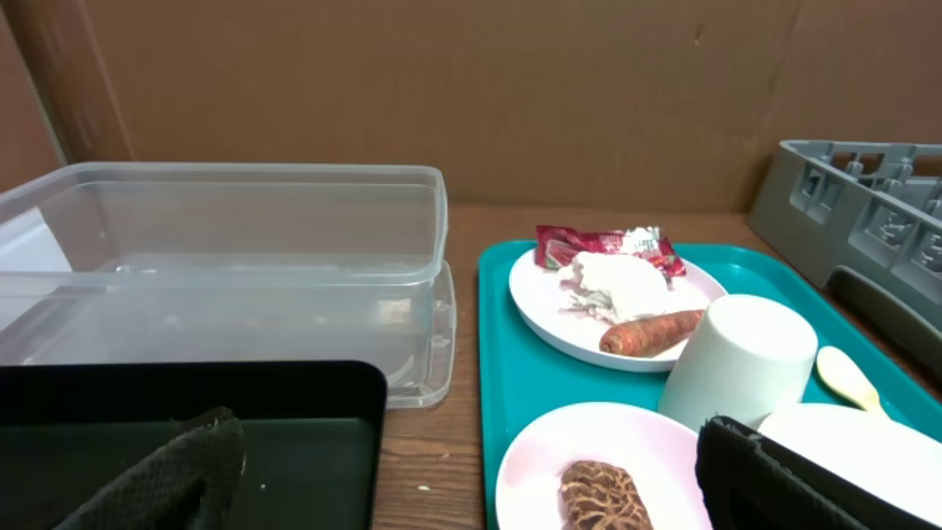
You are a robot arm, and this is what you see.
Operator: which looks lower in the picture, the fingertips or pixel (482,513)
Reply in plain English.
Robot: Pixel (482,513) is lower in the picture.
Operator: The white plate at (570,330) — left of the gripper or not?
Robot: no
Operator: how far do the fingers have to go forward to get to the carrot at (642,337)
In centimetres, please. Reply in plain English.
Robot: The forward distance from the fingertips along the gripper's pointing direction to the carrot at (642,337) is 21.5 centimetres.
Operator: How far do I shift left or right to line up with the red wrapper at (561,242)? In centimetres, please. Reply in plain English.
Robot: Laterally, the red wrapper at (561,242) lies away from the gripper tips by 8.2 centimetres right.
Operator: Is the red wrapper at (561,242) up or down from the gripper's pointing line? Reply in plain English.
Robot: In gripper coordinates, the vertical direction toward the red wrapper at (561,242) is down.
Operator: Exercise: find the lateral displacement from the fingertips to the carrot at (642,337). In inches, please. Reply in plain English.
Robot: To line the gripper up with the carrot at (642,337), it needs to move 4.8 inches right.
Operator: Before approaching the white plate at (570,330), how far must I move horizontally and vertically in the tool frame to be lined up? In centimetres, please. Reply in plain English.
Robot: The in-plane displacement from the gripper axis to the white plate at (570,330) amounts to 7.9 centimetres right and 14.4 centimetres down.
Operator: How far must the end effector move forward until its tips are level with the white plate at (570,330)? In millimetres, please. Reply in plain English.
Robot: The white plate at (570,330) lies ahead of the gripper tips, along the gripper axis, by 254 millimetres.
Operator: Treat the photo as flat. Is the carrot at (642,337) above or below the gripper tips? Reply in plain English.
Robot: In the photo, the carrot at (642,337) is above the gripper tips.
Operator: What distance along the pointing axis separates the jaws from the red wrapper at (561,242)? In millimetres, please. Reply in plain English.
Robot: The approach-axis offset between the TCP and the red wrapper at (561,242) is 337 millimetres.
